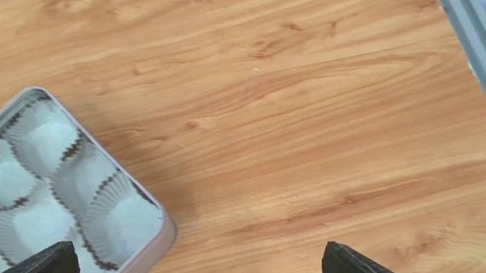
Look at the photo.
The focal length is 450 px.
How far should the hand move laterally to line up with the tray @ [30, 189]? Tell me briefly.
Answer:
149 mm left.
